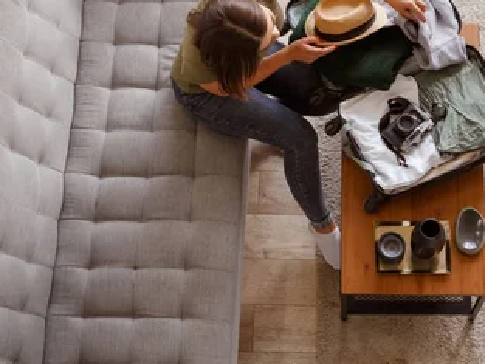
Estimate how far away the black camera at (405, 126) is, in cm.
225.4
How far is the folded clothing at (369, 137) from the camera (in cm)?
227.0
